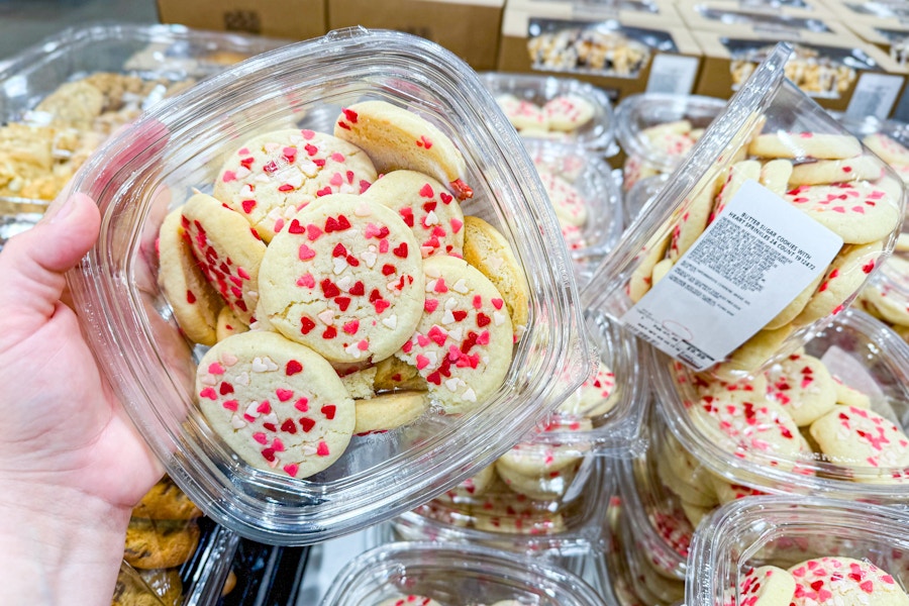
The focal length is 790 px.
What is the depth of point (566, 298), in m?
0.367
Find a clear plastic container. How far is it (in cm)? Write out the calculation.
Position in the image: (174, 364)
Edge pixels: (259, 57), (376, 521)
Size in pixels = √((376 - 259)² + (521 - 57)²) = 479 px
Physical size ≈ 22.0 cm
Distance from the camera = focal length × physical size / size in pixels = 790 × 22.0 / 479 = 36.3 cm
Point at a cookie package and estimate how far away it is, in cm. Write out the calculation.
Position in the image: (327, 283)
Edge pixels: (303, 541), (351, 28)
Size in pixels = √((351 - 303)² + (541 - 28)²) = 515 px
Physical size ≈ 23.6 cm
Distance from the camera = focal length × physical size / size in pixels = 790 × 23.6 / 515 = 36.2 cm
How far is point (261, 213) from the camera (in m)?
0.360
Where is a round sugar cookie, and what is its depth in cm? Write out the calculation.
Position in the image: (344, 279)
Edge pixels: (294, 218), (399, 345)
Size in pixels = √((399 - 294)² + (345 - 218)²) = 165 px
Physical size ≈ 7.3 cm
Distance from the camera = focal length × physical size / size in pixels = 790 × 7.3 / 165 = 35.0 cm
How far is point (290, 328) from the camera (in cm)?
34.9
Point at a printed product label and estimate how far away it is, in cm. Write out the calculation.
Position in the image: (734, 278)
Edge pixels: (653, 344), (809, 217)
Size in pixels = √((809 - 653)² + (344 - 217)²) = 201 px
Physical size ≈ 9.9 cm
Distance from the camera = focal length × physical size / size in pixels = 790 × 9.9 / 201 = 38.9 cm
